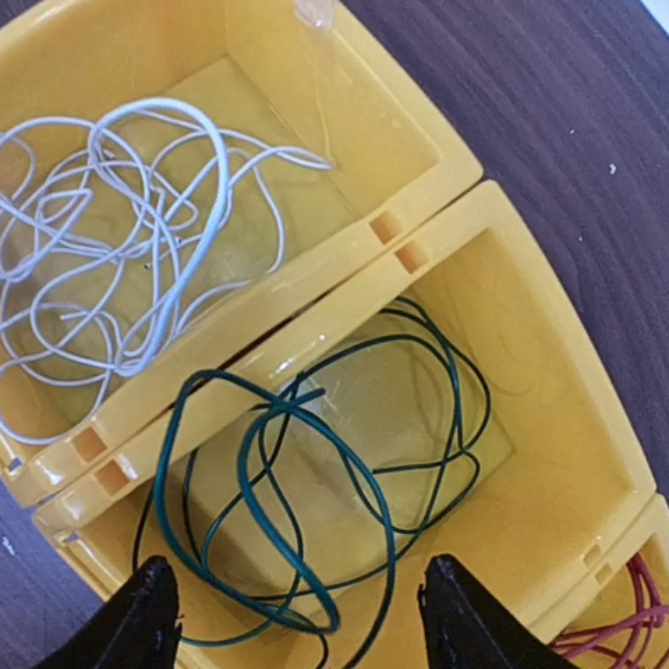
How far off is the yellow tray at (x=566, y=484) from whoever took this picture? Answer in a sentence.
The yellow tray at (x=566, y=484) lies at roughly 14.5cm from the camera.
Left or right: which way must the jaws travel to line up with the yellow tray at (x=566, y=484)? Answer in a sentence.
Relative to my fingers, the yellow tray at (x=566, y=484) is on my right.
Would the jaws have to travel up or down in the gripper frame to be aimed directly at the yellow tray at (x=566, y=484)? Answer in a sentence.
To aim directly at the yellow tray at (x=566, y=484), the end effector must shift, in its own frame, down.
